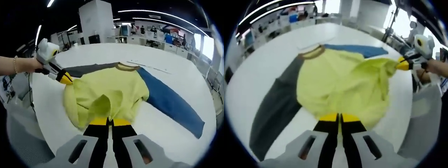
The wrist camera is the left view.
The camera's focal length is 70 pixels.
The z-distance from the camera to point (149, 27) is 424 cm.
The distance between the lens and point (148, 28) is 437 cm.
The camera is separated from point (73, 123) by 18 cm.
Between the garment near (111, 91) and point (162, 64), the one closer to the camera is the garment near (111, 91).
